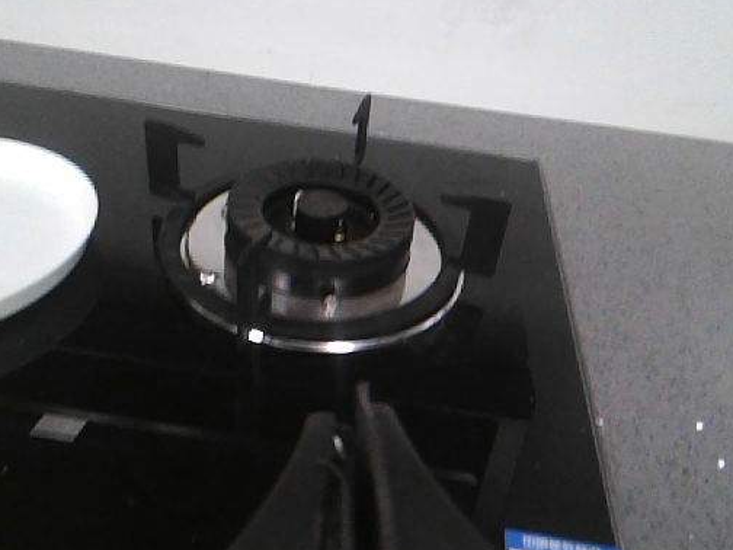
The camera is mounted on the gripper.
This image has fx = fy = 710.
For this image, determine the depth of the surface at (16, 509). 27.2 cm
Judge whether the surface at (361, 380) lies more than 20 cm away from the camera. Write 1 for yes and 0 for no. 1
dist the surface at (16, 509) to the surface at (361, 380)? 15.8 cm
